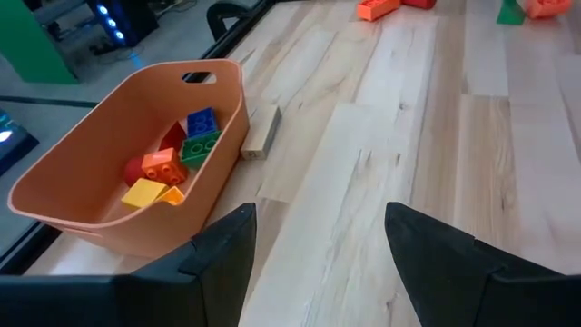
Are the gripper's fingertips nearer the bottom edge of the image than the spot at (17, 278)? No.
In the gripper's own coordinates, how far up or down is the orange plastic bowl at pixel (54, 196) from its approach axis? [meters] The up/down offset of the orange plastic bowl at pixel (54, 196) from the tool axis, in the tool frame, is 0.058 meters down.
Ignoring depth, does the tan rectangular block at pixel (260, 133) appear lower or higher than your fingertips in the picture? The tan rectangular block at pixel (260, 133) is higher in the picture.
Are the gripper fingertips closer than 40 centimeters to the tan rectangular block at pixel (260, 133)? Yes
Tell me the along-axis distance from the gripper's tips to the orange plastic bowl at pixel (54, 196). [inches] 5.4 inches in the pointing direction.
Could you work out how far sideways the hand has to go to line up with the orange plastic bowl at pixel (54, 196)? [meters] For the orange plastic bowl at pixel (54, 196): 0.223 meters to the left.
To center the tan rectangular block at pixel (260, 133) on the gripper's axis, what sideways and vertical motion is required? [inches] In gripper coordinates, pointing the fingers straight at the tan rectangular block at pixel (260, 133) calls for a shift of 1.8 inches to the left and 0.8 inches down.
